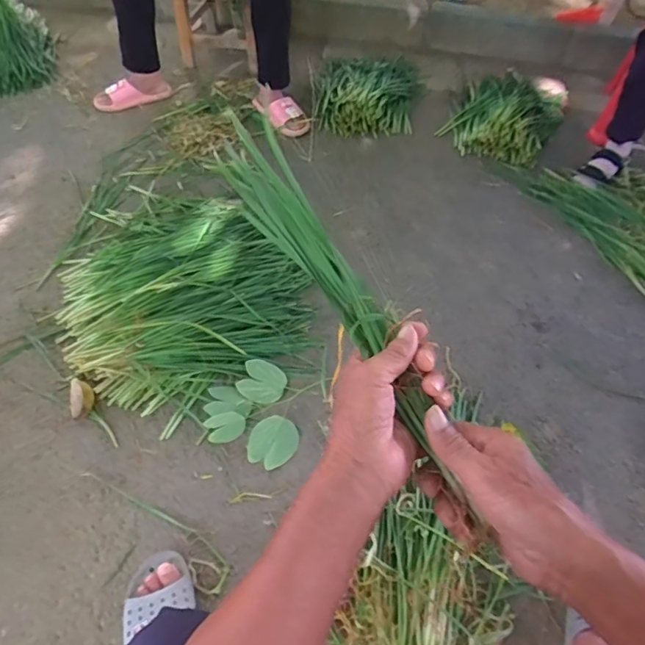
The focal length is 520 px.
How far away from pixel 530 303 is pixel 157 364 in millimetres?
807

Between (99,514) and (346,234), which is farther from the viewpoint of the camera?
(346,234)

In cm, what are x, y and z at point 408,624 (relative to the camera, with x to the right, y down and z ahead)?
(12.6, 44.3, 76.0)

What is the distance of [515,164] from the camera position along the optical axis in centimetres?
140.7

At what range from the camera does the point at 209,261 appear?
1112mm

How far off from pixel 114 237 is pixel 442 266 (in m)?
0.763

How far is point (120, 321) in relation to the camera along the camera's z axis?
39.66 inches

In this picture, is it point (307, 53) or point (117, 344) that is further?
point (307, 53)

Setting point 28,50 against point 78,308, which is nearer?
point 78,308

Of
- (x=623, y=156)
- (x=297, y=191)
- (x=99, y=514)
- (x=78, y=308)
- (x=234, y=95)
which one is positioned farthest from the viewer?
(x=234, y=95)

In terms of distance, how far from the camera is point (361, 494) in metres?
0.351

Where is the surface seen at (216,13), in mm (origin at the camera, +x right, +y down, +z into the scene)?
(-367, -1068, 1794)

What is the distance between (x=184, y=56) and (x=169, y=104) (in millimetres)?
225

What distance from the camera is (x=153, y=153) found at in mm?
1425

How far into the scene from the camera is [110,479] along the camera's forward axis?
35.19 inches

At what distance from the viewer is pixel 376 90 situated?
1.481m

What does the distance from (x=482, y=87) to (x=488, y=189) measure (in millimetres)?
460

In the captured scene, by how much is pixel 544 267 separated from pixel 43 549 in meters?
1.161

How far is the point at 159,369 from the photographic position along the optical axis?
3.238ft

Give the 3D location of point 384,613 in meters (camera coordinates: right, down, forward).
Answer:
(0.092, 0.432, 0.771)

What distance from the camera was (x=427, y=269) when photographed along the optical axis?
117.9cm

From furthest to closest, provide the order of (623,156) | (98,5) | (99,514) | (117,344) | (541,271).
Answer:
(98,5) → (623,156) → (541,271) → (117,344) → (99,514)

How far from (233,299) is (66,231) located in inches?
19.45
